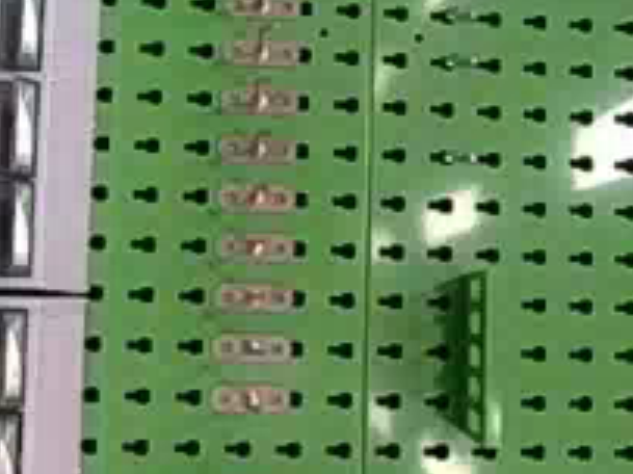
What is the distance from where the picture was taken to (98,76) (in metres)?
0.67

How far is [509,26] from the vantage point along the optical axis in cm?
72.1

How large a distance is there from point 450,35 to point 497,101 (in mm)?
83

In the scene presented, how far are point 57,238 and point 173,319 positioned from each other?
0.15m

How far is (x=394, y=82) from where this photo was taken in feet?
2.31

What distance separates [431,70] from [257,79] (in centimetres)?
18.0

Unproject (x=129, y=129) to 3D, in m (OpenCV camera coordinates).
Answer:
(-0.187, -0.107, 0.671)

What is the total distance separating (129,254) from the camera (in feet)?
2.16

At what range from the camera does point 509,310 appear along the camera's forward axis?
688 millimetres

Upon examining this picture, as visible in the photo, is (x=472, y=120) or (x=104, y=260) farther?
(x=472, y=120)

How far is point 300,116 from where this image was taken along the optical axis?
68.9 cm

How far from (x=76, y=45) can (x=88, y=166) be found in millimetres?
117

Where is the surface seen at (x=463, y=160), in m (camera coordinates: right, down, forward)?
(0.150, -0.078, 0.708)

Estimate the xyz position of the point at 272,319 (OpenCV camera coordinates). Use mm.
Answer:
(-44, 82, 663)

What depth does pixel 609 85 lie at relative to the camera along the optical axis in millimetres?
725

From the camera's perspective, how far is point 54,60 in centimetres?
53.0

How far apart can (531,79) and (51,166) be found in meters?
0.48

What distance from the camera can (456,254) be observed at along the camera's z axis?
68.9 cm

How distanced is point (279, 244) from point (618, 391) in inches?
14.86
